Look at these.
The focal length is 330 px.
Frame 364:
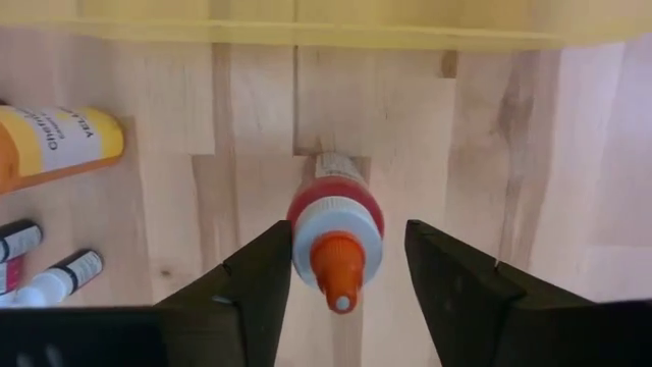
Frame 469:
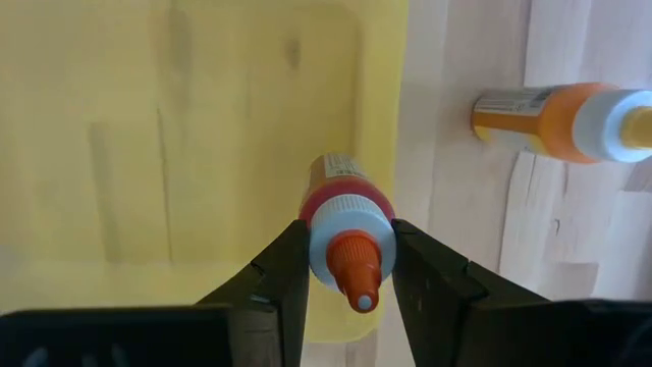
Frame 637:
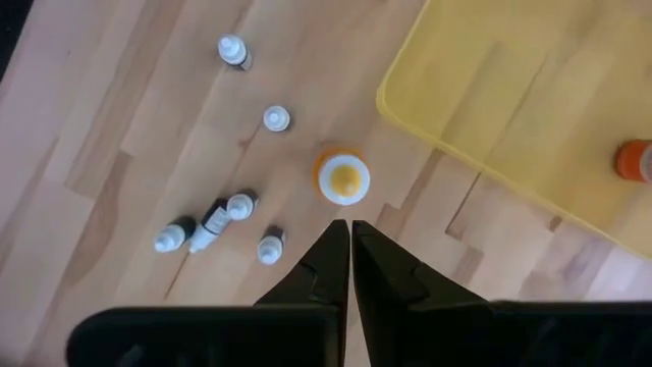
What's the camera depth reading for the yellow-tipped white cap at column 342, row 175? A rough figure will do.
7 inches
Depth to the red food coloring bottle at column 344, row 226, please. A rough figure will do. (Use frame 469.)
4 inches
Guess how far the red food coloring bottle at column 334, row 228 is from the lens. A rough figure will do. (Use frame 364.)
4 inches
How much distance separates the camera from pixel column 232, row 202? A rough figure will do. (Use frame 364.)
8 inches
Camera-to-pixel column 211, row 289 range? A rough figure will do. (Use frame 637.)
11 inches
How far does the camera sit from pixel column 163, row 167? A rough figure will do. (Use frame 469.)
8 inches
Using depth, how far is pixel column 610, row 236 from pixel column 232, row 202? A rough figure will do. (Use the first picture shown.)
9 inches
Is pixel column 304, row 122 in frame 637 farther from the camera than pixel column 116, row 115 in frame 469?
yes
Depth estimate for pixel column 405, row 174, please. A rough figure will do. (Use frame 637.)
11 inches
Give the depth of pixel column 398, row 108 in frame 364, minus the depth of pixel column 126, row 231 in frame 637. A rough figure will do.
-3 inches
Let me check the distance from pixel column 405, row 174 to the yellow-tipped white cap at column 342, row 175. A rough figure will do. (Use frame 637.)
5 inches
